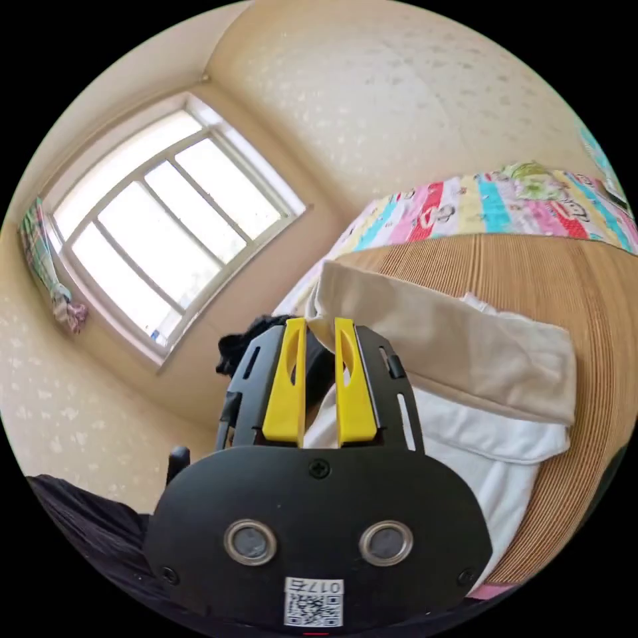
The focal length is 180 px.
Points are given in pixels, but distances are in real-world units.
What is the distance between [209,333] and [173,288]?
0.46 metres

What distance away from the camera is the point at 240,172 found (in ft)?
4.03

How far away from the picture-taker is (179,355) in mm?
1119

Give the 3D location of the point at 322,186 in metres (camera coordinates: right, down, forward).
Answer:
(0.038, -1.282, 1.429)

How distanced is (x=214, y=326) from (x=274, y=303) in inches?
18.69

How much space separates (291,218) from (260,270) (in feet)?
1.82

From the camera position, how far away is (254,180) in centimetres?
129.5

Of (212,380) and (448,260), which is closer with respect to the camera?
(448,260)

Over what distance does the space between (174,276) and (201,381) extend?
0.82 metres

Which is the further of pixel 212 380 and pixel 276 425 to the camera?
pixel 212 380

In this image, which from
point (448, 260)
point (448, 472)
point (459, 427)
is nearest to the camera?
point (448, 472)

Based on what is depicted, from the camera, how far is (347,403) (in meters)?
0.07

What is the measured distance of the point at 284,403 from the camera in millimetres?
69

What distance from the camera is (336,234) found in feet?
5.18

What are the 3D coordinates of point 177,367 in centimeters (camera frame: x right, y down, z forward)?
(-103.5, 30.6, 111.9)

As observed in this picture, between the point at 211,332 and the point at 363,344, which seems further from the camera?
the point at 211,332

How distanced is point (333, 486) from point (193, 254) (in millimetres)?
1587

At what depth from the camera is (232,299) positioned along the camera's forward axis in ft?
4.11

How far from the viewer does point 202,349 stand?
119.3cm

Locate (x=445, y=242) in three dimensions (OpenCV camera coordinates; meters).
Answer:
(0.426, -0.279, 0.502)

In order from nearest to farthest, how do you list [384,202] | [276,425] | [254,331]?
[276,425] → [254,331] → [384,202]

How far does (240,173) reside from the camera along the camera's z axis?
123.4 cm

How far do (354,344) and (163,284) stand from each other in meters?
1.56
